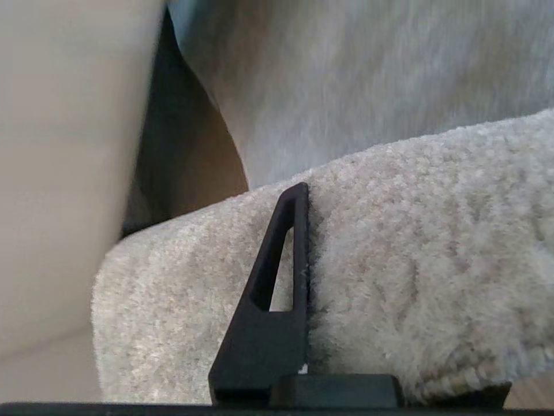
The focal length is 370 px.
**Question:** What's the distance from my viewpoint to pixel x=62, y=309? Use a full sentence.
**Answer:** The z-distance from the camera to pixel x=62, y=309 is 52.2 centimetres.

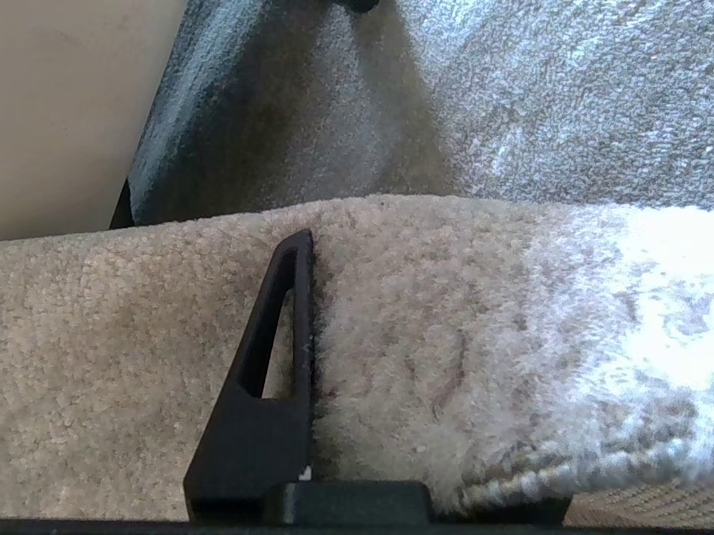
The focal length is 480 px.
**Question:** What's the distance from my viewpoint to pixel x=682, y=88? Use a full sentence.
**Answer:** The z-distance from the camera to pixel x=682, y=88 is 22.9 centimetres.

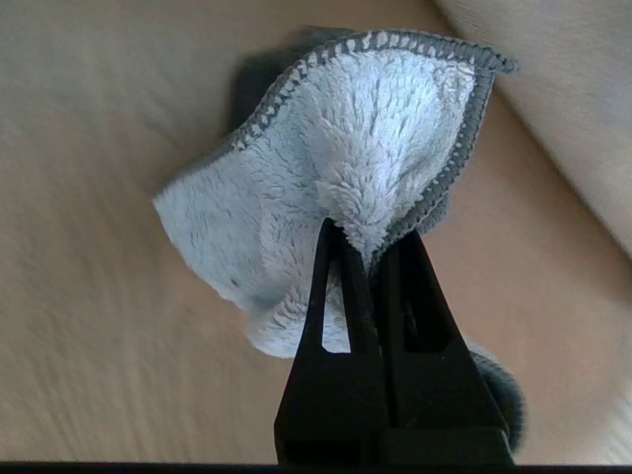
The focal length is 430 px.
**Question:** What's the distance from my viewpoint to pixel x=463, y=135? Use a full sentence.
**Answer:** The z-distance from the camera to pixel x=463, y=135 is 10.8 centimetres.

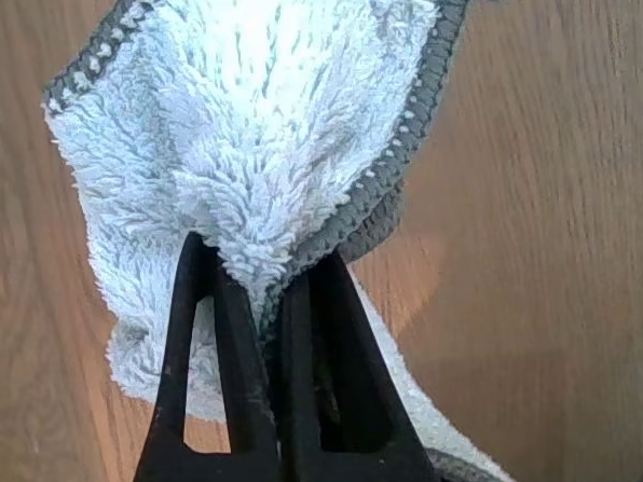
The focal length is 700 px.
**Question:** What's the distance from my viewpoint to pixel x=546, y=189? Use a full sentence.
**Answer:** The z-distance from the camera to pixel x=546, y=189 is 53.4 centimetres.

